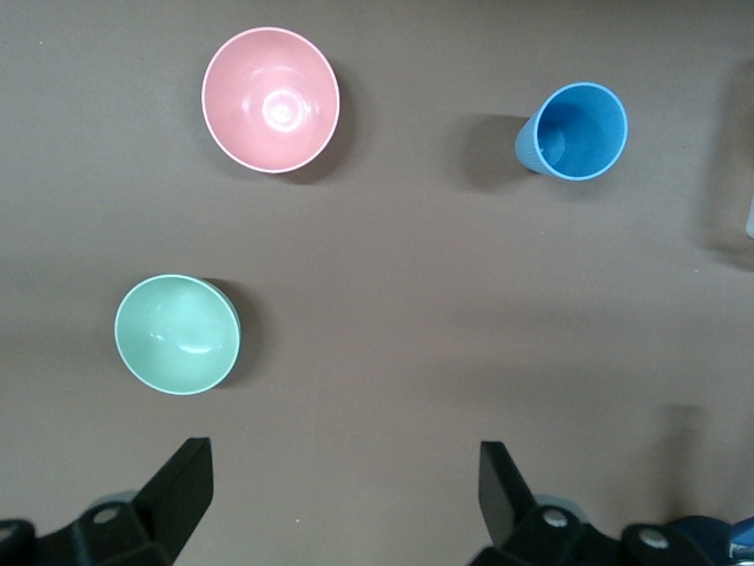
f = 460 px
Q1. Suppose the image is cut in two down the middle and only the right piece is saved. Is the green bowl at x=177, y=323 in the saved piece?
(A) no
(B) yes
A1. A

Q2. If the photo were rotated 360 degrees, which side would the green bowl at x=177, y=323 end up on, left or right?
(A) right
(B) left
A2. B

